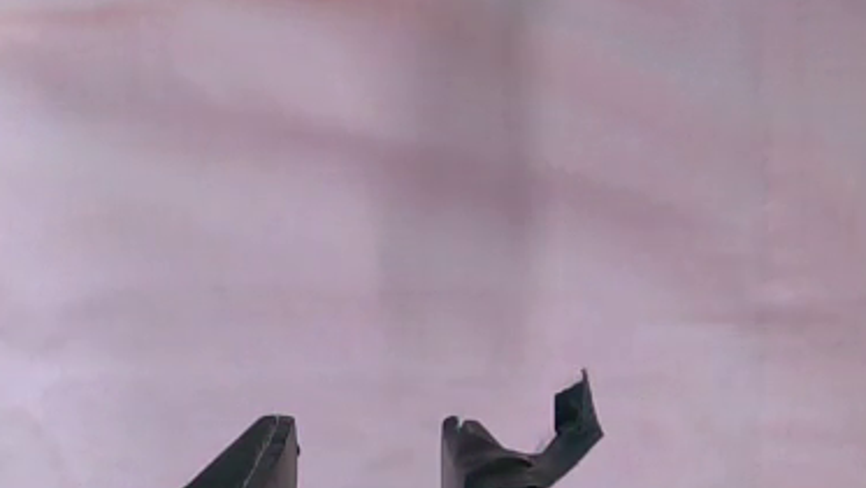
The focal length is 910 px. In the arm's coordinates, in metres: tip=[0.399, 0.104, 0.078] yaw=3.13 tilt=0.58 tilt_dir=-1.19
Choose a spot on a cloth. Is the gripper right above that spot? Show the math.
Cloth: at (103, 117)
Going straight down, the gripper lands at: (437, 316)
Error right in the image ≈ -0.077 m
Error up in the image ≈ 0.042 m
Image right, in the arm's axes = (cos(yaw), sin(yaw)) = (cos(3.13), sin(3.13)) = (-1.000, 0.012)
Image up, in the arm's axes = (-sin(yaw), cos(yaw)) = (-0.012, -1.000)
Move = error right · image right + error up · image up = -0.077 · (-1.000, 0.012) + 0.042 · (-0.012, -1.000) = (0.076, -0.043) m
Target = tip + move = (0.399, 0.104) + (0.076, -0.043) = (0.475, 0.061) m
Length of the move = √(0.076² + (-0.043)²) = 0.087 m
Lined up (within 0.02 m)? 0.087 ≥ 0.02, so no
